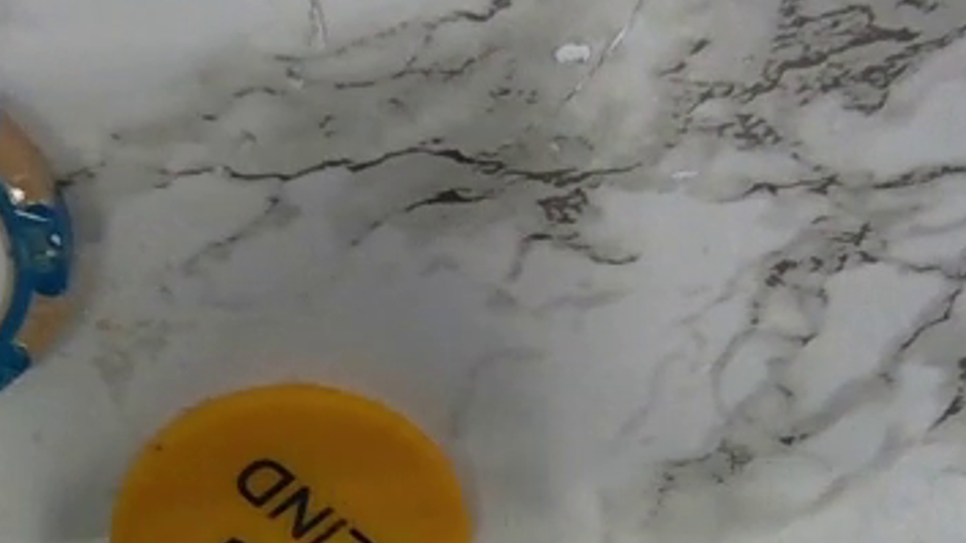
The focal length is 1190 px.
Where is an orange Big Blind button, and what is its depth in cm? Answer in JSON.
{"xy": [287, 536], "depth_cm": 16.0}
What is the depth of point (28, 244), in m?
0.132
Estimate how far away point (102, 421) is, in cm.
15.3
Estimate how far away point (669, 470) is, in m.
0.164
